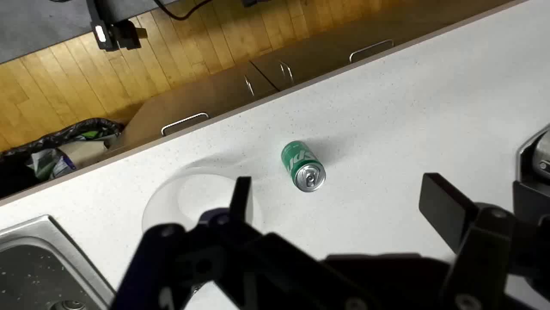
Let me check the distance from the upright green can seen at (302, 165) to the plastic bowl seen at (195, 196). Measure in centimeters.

22.6 cm.

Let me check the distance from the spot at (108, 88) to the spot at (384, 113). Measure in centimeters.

112.5 cm.

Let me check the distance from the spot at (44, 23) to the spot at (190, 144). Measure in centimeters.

26.9 cm.

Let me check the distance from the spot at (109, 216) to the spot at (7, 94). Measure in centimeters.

104.4 cm.

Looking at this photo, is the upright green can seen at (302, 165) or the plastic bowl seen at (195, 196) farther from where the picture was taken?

The plastic bowl.

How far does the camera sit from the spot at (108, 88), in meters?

1.279 m.

